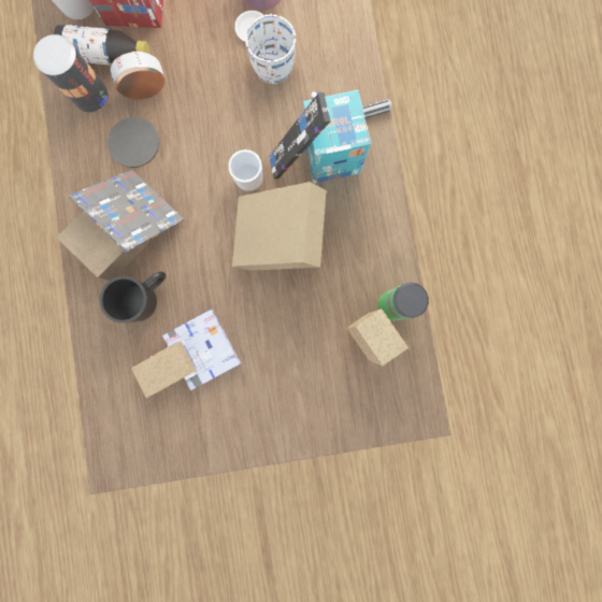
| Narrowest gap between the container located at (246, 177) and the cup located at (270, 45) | 147 millimetres |
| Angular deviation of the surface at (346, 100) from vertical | 90° |
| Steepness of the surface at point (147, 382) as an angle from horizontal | 14° |
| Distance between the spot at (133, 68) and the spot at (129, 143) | 127 millimetres |
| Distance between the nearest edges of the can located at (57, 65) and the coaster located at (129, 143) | 40 millimetres |
